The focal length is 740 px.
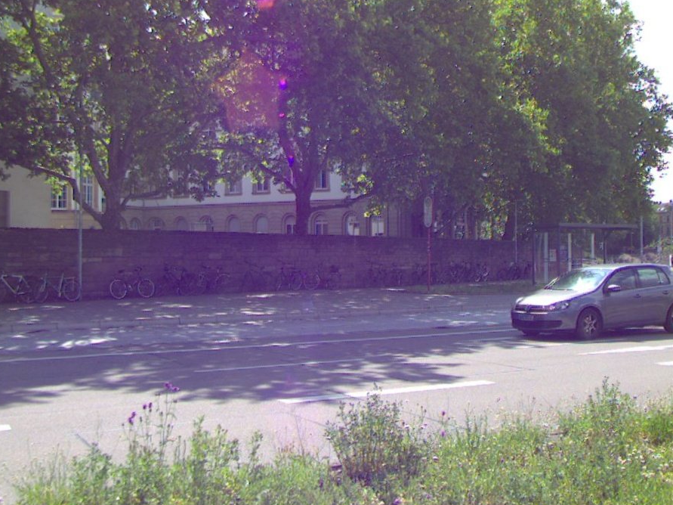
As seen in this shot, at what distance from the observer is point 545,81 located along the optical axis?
117ft

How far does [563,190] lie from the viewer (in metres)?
48.1

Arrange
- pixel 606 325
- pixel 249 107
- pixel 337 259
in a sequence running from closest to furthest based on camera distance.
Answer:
pixel 606 325 → pixel 249 107 → pixel 337 259

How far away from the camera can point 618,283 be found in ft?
51.2

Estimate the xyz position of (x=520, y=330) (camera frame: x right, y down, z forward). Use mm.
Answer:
(3794, 1553, 15655)

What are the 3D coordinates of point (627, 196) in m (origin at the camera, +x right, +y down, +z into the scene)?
(21.62, -3.98, 56.58)

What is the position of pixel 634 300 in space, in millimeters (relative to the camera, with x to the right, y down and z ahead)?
(6177, 950, 15833)

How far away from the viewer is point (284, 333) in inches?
620

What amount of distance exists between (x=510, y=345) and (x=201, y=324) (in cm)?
762

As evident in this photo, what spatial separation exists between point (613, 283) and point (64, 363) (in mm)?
10826

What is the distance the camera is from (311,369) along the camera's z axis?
10191 millimetres

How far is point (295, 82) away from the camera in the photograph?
24571 millimetres

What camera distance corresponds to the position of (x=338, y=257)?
32.3 metres

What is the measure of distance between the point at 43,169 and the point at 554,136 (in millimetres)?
23981

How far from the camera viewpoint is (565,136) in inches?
1540

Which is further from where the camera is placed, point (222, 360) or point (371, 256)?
point (371, 256)

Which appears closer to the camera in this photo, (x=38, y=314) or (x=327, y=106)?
(x=38, y=314)

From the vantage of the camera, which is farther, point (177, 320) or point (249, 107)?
point (249, 107)

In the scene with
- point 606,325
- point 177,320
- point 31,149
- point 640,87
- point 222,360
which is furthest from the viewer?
point 640,87

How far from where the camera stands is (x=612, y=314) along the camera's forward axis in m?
15.5

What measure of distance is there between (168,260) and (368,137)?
8.61 m

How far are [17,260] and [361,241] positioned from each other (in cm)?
1572

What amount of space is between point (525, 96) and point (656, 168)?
28486 millimetres
